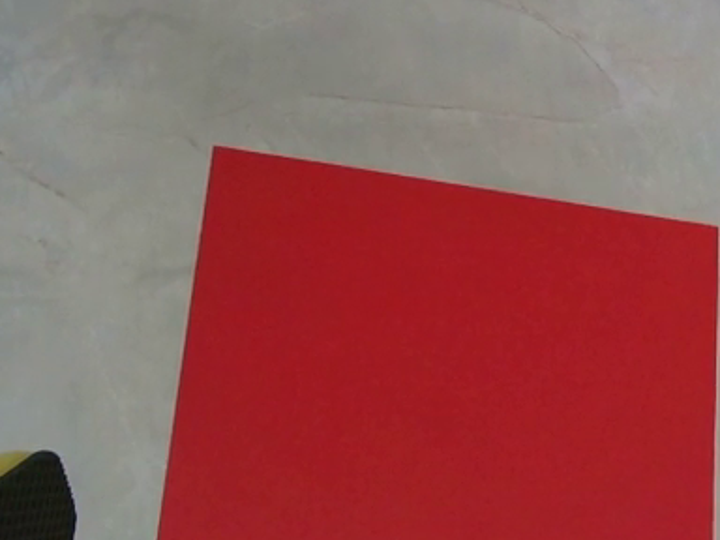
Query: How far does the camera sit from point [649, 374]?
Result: 26.1 cm
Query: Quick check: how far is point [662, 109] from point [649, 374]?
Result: 10.0 cm
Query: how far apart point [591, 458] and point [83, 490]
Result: 16.1 cm
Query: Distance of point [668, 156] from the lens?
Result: 27.0 cm
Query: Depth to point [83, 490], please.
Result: 21.8 cm
